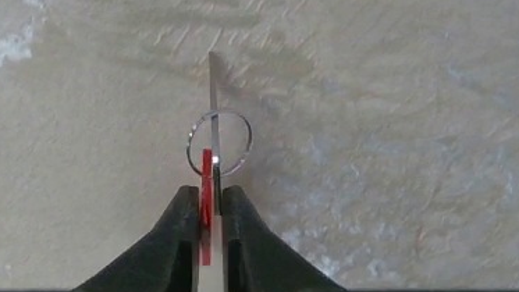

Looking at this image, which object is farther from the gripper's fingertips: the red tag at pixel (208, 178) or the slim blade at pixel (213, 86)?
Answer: the slim blade
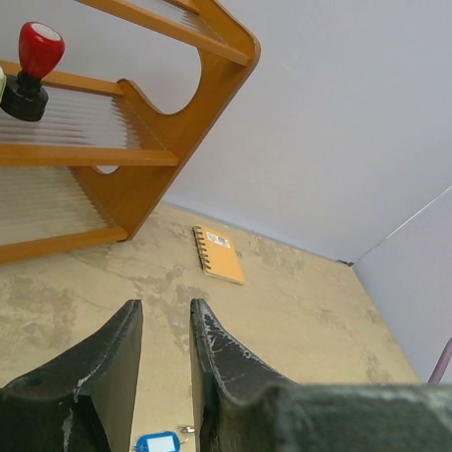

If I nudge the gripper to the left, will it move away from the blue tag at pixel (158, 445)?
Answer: nope
